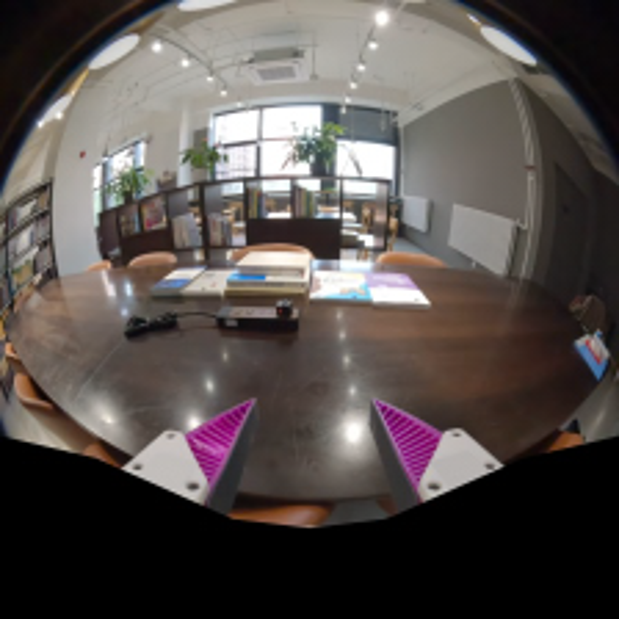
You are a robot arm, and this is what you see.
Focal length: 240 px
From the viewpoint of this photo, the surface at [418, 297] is 76.0 centimeters away.
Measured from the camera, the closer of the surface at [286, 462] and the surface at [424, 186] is the surface at [286, 462].
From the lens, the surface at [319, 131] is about 162.2 centimeters away.
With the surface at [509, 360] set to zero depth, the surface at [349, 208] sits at 526.1 centimeters.
